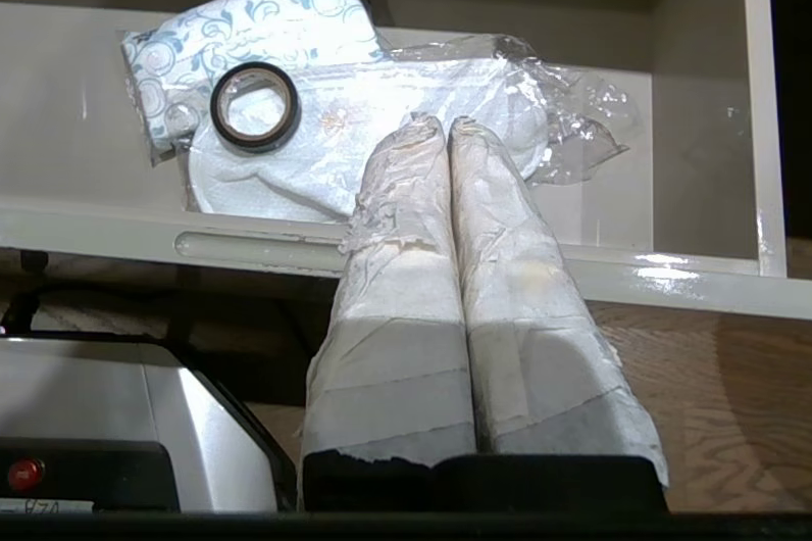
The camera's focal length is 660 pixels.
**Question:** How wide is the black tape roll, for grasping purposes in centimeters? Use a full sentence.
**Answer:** The span of the black tape roll from edge to edge is 6.3 centimetres.

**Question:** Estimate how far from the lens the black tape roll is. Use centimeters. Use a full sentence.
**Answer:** The camera is separated from the black tape roll by 47.7 centimetres.

